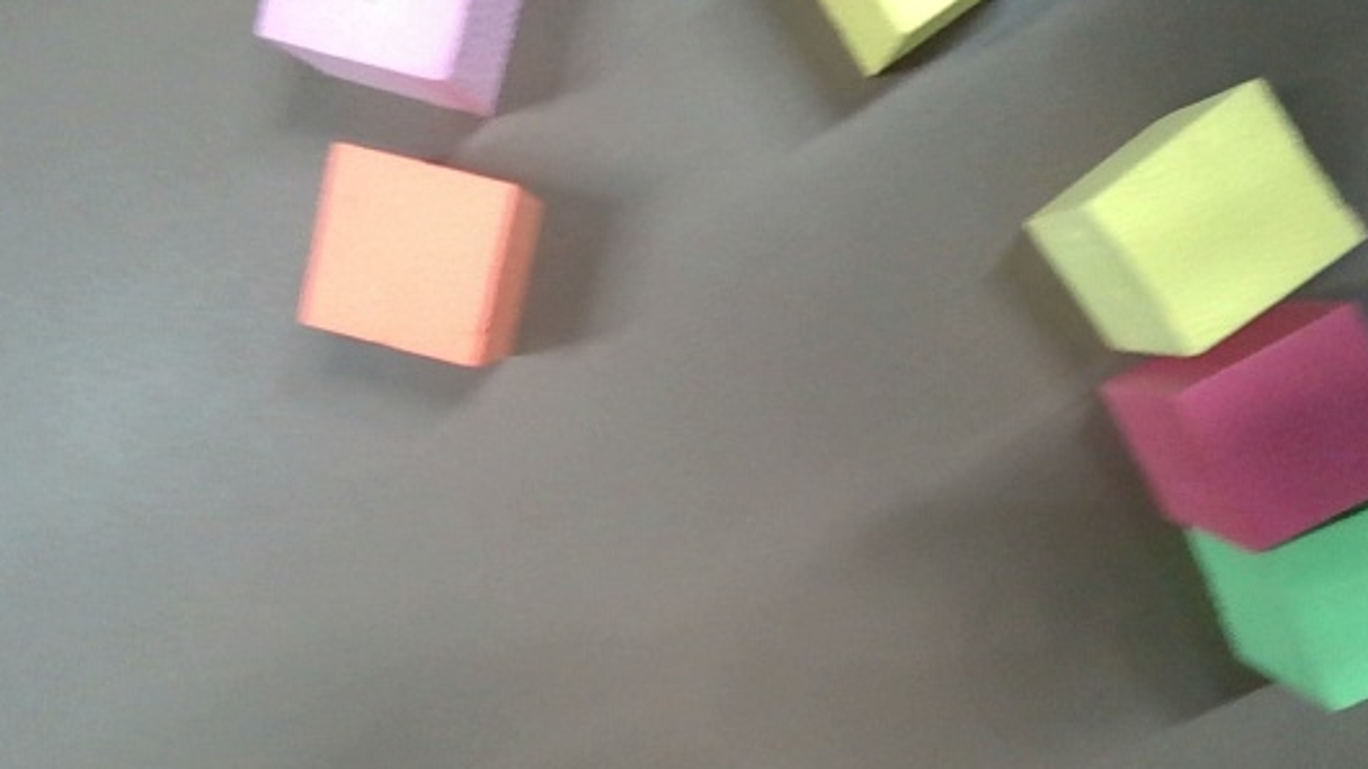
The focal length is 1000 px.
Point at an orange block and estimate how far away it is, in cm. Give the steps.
Pixel: (424, 246)
Edges: (398, 346), (440, 168)
Span in pixels = sqrt((440 - 398)^2 + (346 - 168)^2) = 183 px
Real span: about 5.8 cm
Distance from the camera = focal length * real span / span in pixels = 1000 * 5.8 / 183 = 31.7 cm
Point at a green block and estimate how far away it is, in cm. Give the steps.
Pixel: (1335, 612)
Edges: (1321, 526), (1361, 699)
Span in pixels = sqrt((1361 - 1321)^2 + (699 - 526)^2) = 178 px
Real span: about 6.0 cm
Distance from the camera = focal length * real span / span in pixels = 1000 * 6.0 / 178 = 33.7 cm
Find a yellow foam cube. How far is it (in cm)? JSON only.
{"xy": [1217, 212], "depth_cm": 29.9}
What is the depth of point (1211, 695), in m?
0.386
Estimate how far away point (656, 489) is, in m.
0.389
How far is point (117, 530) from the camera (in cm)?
40.9
